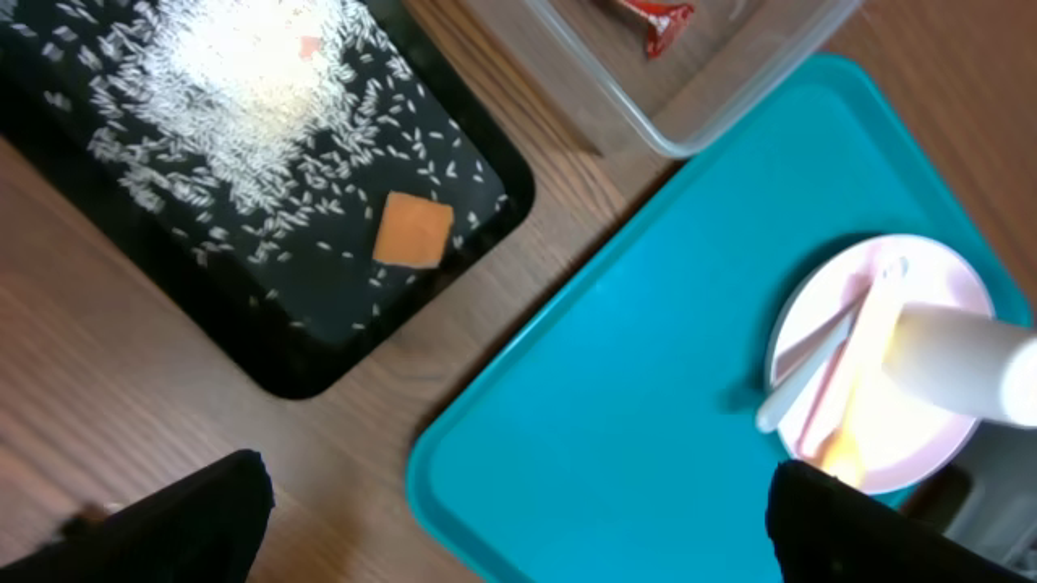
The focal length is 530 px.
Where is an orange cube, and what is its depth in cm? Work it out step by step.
Pixel: (415, 217)
Endpoints: (405, 265), (423, 200)
Size in the image = √((423 - 405)² + (265 - 200)²) = 67 px
True size ≈ 3.8 cm
Distance from the camera = focal length × true size / size in the image = 530 × 3.8 / 67 = 30.1 cm
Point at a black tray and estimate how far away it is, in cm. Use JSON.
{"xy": [294, 353], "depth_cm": 31.1}
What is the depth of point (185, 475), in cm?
31.1
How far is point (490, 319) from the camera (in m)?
0.335
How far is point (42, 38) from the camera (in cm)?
26.9
